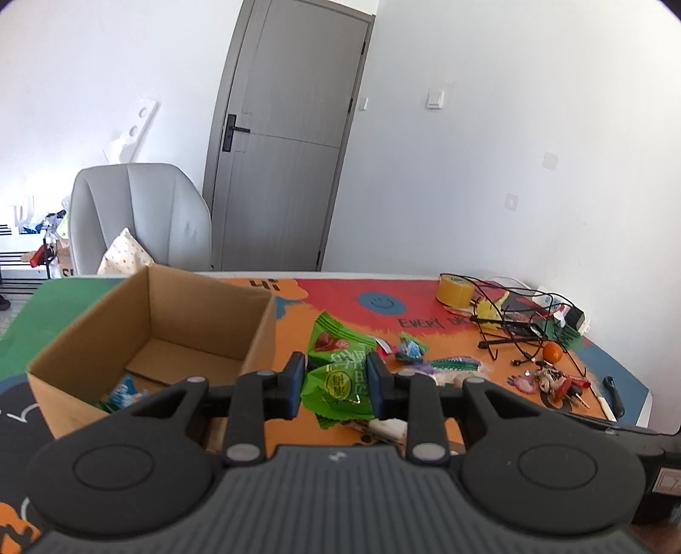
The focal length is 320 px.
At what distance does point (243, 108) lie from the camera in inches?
64.59

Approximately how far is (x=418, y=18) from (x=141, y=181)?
63.40 inches

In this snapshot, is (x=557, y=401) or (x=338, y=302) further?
(x=338, y=302)

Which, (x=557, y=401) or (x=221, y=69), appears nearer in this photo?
(x=557, y=401)

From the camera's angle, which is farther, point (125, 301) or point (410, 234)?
point (410, 234)

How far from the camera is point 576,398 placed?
0.399 meters

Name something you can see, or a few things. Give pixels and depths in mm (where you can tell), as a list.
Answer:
- bright green snack packet [339, 375]: 137 mm
- blue-and-white wrapper [124, 390]: 217 mm
- cardboard box [264, 337]

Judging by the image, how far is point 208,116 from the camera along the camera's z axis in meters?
1.574

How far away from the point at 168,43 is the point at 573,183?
2.074 meters

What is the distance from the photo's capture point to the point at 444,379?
14.34 inches

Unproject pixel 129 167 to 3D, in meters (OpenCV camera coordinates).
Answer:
(-0.630, -0.356, 0.771)

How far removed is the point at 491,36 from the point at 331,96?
1184 millimetres

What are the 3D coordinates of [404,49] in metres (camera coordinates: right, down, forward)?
(0.380, -1.305, 1.381)

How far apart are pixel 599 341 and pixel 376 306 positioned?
662 mm

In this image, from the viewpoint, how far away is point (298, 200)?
2066mm

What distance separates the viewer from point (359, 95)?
6.044 feet

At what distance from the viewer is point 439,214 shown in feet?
4.106

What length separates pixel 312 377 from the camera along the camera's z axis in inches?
5.39
